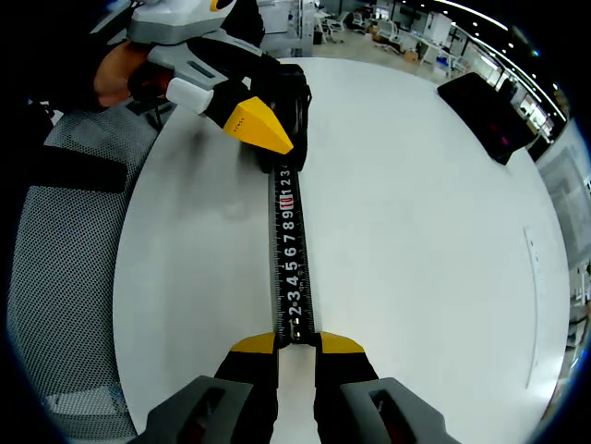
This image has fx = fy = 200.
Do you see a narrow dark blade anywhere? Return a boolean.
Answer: True
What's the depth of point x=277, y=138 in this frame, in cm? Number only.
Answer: 13.0
